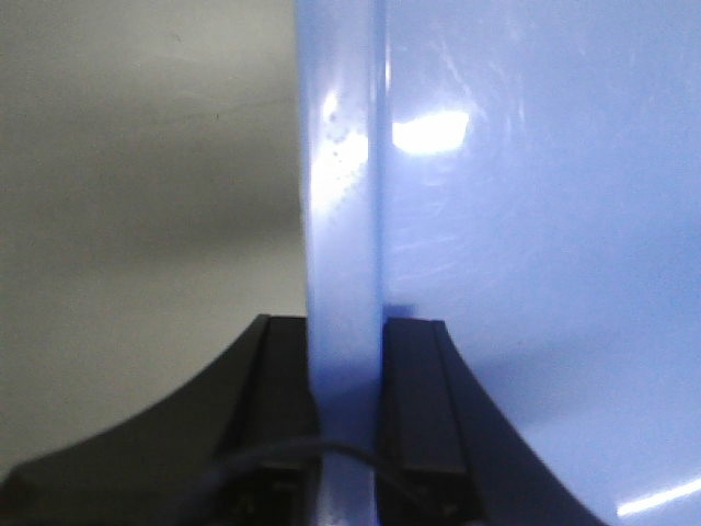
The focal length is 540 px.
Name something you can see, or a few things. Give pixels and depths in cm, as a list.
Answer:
- blue tray (526, 219): 14.0 cm

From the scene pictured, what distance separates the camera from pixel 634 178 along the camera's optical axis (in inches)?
5.56

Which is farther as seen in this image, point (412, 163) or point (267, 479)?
point (412, 163)

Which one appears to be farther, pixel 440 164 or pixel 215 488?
pixel 440 164

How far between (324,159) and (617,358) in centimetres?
11.5

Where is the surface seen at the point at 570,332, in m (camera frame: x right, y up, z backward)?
(0.064, -0.026, -0.149)

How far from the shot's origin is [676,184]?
5.66 inches

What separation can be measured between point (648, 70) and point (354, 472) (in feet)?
0.39

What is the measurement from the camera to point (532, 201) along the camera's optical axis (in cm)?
13.9

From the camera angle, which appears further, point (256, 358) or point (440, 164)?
point (440, 164)

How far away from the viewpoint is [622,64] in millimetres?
134

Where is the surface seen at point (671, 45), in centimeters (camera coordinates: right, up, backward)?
(8.3, 4.8, -13.6)

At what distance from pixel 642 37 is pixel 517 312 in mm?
75

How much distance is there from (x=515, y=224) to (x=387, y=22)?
0.06 meters

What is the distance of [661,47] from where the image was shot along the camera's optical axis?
13.5 centimetres

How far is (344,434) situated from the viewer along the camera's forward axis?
93 mm

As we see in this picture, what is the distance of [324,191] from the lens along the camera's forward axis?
88 millimetres

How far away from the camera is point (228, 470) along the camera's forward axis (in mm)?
66
